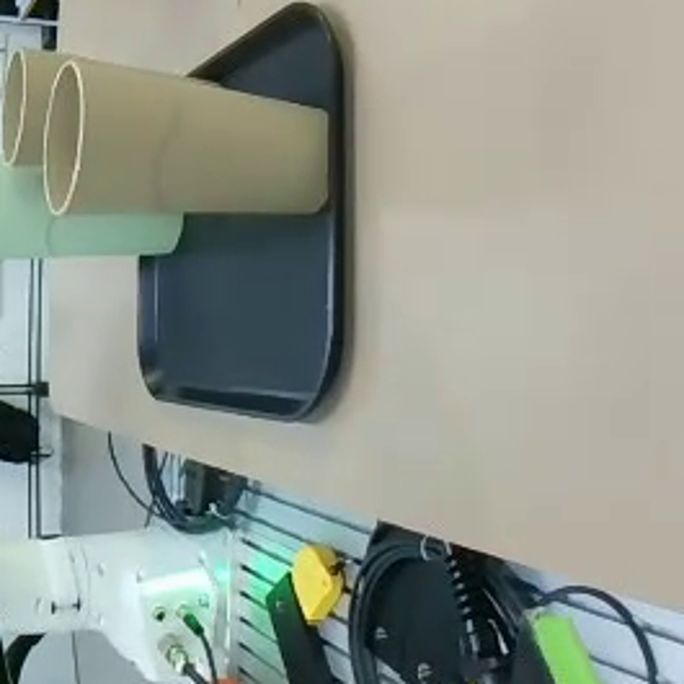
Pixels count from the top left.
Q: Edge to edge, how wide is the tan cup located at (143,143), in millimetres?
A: 75 mm
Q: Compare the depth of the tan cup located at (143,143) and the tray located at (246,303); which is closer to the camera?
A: the tan cup
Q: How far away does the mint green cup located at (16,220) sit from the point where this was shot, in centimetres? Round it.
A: 69 cm
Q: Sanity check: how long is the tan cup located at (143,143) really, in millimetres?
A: 163 mm
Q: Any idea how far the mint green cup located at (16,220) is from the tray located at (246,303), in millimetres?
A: 192 mm
